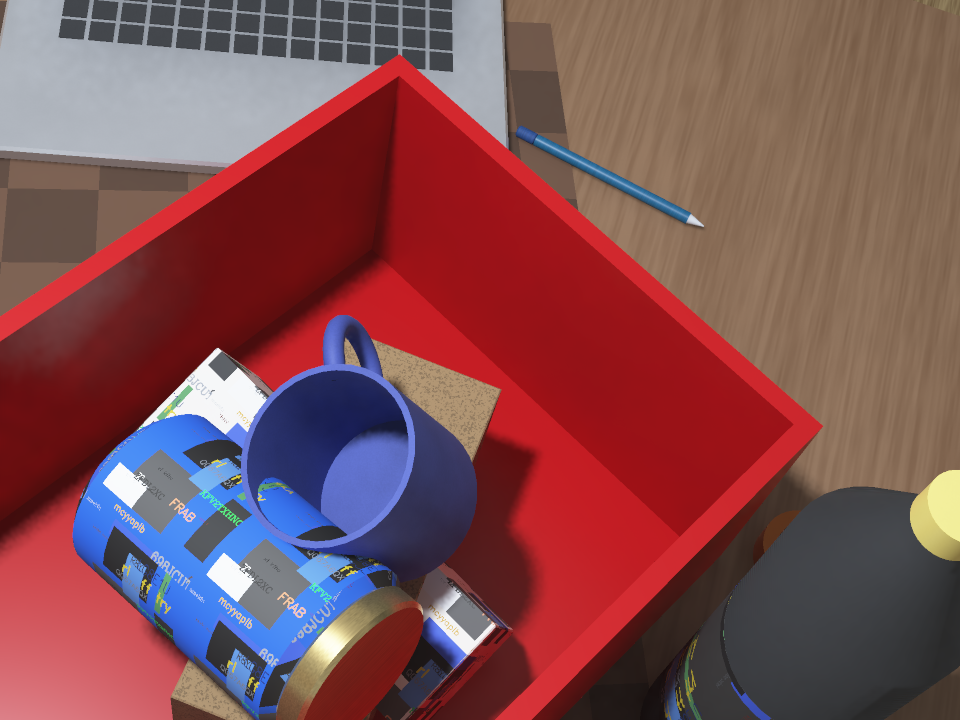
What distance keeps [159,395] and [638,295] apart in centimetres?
28.8

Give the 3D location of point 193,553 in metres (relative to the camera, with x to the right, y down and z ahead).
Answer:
(-0.124, 0.084, 0.621)

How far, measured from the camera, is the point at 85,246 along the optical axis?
0.884 meters

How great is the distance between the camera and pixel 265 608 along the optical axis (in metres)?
0.604

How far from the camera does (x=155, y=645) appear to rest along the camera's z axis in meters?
0.766

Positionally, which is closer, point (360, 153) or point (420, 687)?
point (420, 687)

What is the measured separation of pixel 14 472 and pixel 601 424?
12.87 inches

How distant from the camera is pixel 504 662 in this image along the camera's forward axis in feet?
2.595

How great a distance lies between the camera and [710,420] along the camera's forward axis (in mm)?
749

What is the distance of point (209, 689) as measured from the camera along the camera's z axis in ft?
2.175

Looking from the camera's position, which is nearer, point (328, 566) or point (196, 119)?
point (328, 566)

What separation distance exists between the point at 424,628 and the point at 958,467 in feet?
1.283

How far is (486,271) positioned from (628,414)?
0.116m

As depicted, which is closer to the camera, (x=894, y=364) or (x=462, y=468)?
(x=462, y=468)

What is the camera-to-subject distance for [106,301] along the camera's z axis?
0.703 meters

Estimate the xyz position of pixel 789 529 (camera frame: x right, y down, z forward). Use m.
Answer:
(0.129, 0.071, 0.598)

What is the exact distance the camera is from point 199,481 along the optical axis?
63.8cm

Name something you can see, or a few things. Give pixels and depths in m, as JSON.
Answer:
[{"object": "pen", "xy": [607, 176], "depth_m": 0.965}]
